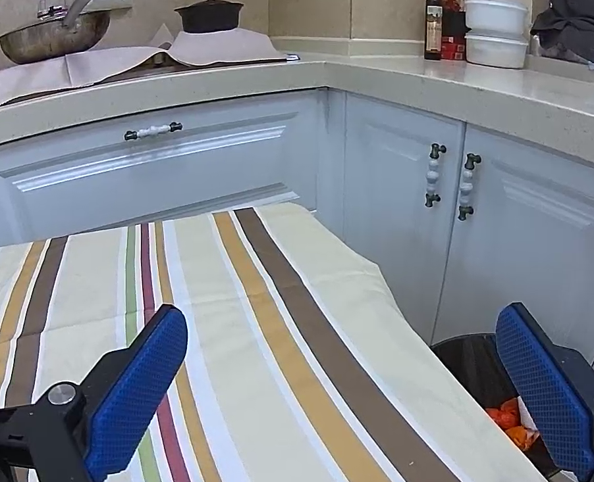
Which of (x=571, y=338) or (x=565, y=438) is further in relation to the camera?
(x=571, y=338)

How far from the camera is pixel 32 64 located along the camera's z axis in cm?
71.6

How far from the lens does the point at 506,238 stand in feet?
1.945

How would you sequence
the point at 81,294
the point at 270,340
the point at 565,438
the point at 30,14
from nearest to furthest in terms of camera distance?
1. the point at 565,438
2. the point at 270,340
3. the point at 81,294
4. the point at 30,14

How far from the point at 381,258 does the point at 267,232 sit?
45.5cm

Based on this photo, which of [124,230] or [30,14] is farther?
[30,14]

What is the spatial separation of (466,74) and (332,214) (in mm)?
492

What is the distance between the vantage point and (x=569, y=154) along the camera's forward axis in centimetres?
44.7

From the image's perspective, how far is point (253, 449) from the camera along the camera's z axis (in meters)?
0.256

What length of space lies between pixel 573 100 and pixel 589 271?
10.22 inches

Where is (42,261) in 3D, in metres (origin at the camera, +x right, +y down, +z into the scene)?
(-0.343, 0.036, 0.469)

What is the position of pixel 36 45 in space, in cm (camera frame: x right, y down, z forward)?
(-60.2, -41.1, 69.5)

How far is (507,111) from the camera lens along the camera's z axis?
492 mm

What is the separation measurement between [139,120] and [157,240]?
326 millimetres

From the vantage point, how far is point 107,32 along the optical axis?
104.3 centimetres

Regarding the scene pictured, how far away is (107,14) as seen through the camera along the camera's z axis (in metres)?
0.803

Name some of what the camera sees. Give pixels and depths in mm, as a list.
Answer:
- striped tablecloth (275, 300): 403 mm

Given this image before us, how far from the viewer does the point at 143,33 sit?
110.0 cm
